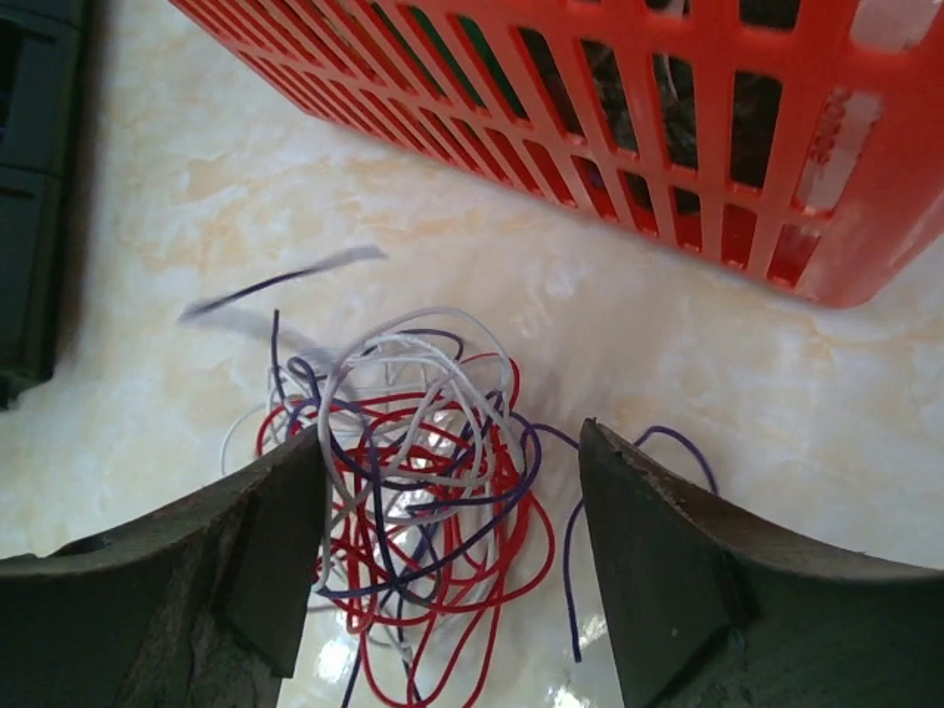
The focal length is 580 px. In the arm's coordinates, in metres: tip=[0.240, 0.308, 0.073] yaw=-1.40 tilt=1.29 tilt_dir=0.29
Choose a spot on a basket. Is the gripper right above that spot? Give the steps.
Basket: at (533, 96)
Going straight down, the gripper lands at: (518, 473)
Error right in the image ~ 0.033 m
Error up in the image ~ 0.070 m
Image right, in the arm's axes = (cos(yaw), sin(yaw)) = (cos(-1.40), sin(-1.40)) = (0.170, -0.985)
Image up, in the arm's axes = (-sin(yaw), cos(yaw)) = (0.985, 0.170)
Move = error right * image right + error up * image up = 0.033 * (0.170, -0.985) + 0.070 * (0.985, 0.170) = (0.075, -0.021) m
Goal = tip + move = (0.240, 0.308) + (0.075, -0.021) = (0.315, 0.287) m
Length of the move = sqrt(0.075**2 + (-0.021)**2) = 0.078 m
Lined up (within 0.02 m)? 0.078 >= 0.02, so no
